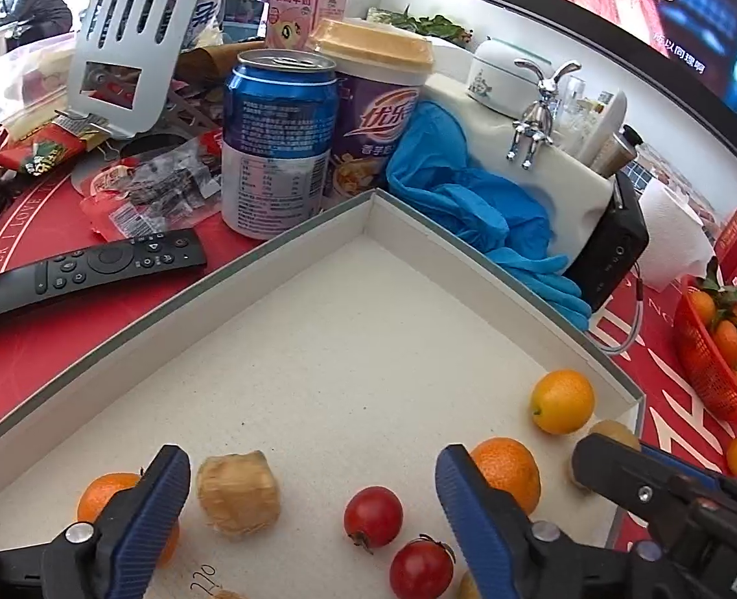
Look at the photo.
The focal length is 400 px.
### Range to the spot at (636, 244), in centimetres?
around 23.1 centimetres

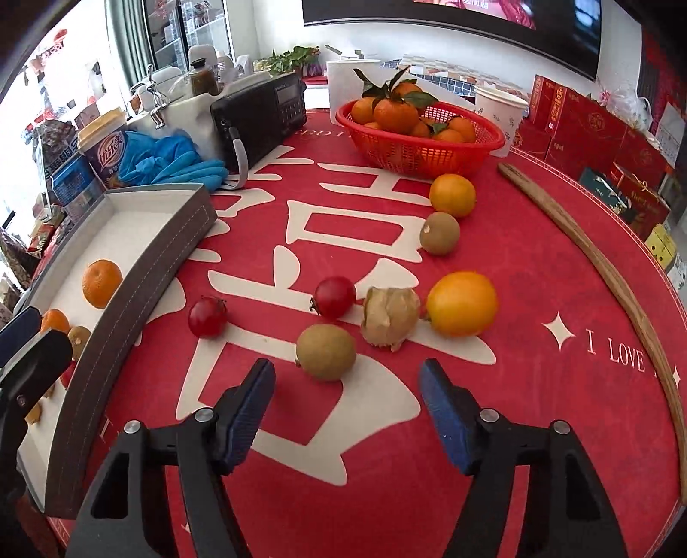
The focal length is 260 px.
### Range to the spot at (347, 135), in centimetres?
around 29.5 centimetres

